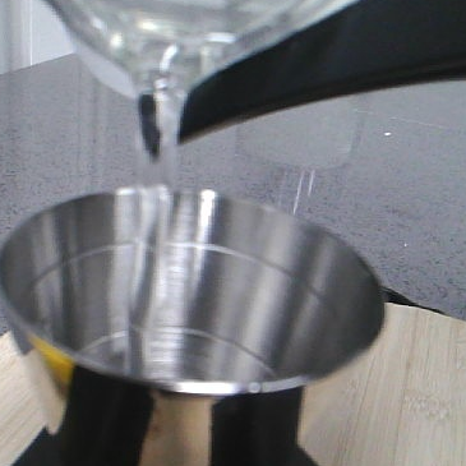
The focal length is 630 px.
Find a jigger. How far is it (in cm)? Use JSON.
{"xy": [176, 447], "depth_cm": 6.2}
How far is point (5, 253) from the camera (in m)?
0.077
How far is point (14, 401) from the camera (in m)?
0.259
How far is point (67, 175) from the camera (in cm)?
51.1
